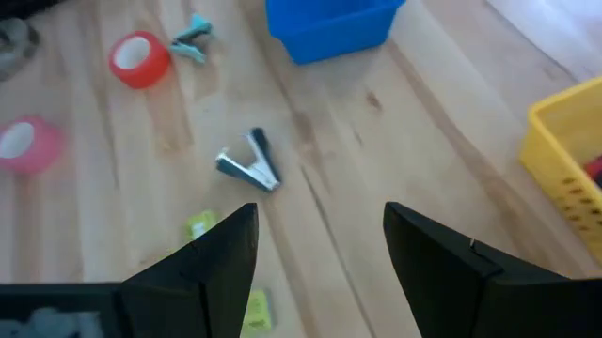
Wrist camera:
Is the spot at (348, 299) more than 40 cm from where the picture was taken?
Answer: nope
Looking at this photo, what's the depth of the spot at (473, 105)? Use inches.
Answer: 10.0 in
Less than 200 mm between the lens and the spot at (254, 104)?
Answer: nope
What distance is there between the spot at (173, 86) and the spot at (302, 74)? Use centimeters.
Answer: 14.4 cm
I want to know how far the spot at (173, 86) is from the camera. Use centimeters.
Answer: 33.4 cm
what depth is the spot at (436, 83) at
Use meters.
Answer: 0.269 m
